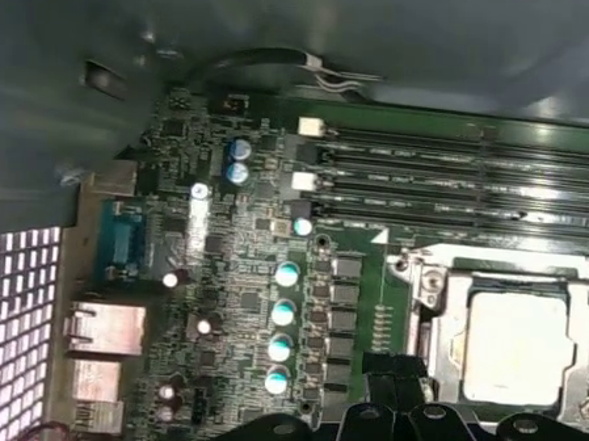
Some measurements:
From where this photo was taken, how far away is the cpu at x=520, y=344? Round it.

Around 21 cm.

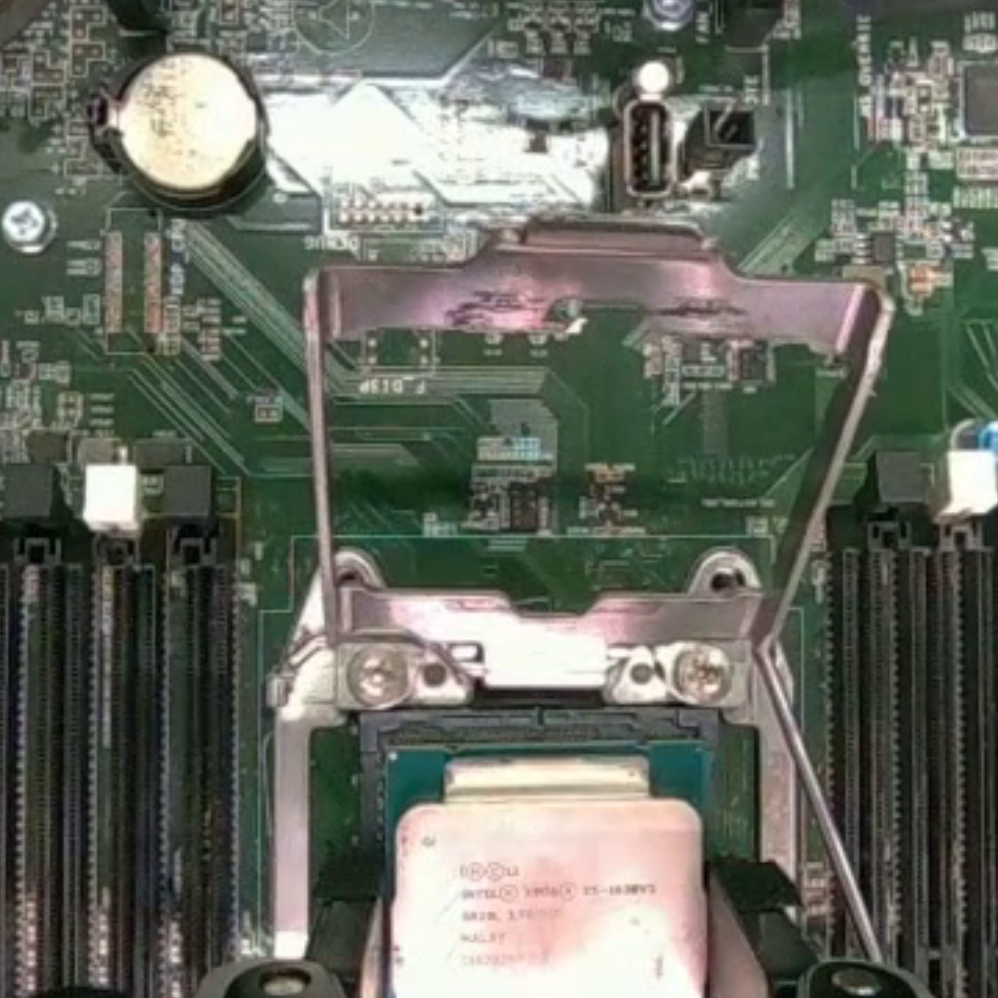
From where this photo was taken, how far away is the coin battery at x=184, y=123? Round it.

Around 16 cm.

